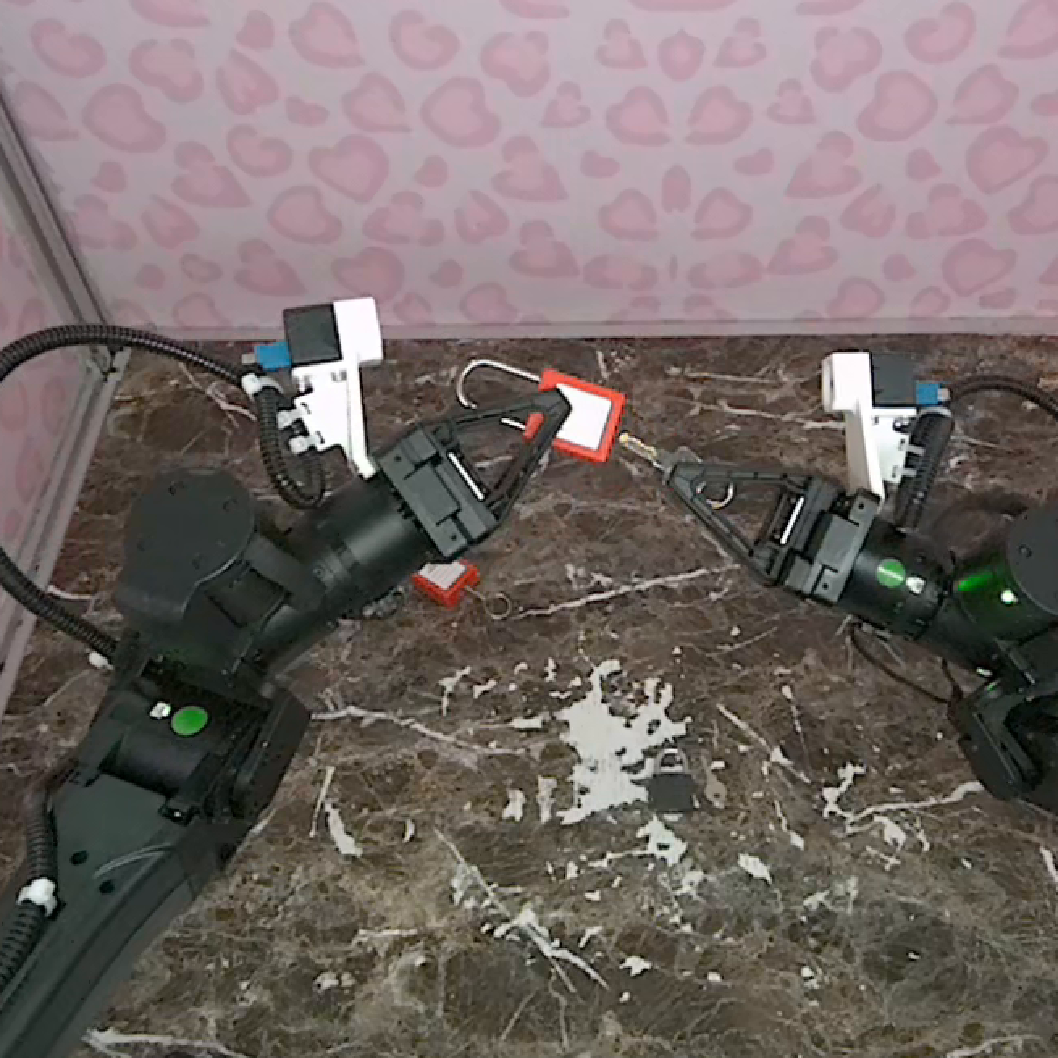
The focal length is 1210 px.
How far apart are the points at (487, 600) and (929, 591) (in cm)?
47.3
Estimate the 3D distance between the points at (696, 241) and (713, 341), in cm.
10.8
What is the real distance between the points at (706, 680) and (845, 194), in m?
0.480
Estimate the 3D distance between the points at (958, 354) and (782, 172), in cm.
26.5
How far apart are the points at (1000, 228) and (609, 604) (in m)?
0.537
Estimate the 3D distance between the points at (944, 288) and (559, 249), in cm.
39.7
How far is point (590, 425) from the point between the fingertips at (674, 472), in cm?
6.3
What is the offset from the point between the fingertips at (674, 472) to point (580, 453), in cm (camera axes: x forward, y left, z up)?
-3.9, 5.1, 1.1
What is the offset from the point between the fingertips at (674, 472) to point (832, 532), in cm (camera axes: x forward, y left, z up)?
-4.9, -7.9, -2.9
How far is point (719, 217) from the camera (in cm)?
116.5
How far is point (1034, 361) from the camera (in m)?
1.207
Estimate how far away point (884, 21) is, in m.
1.011
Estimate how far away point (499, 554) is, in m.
1.063
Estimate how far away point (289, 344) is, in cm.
59.7
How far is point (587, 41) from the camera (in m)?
1.030
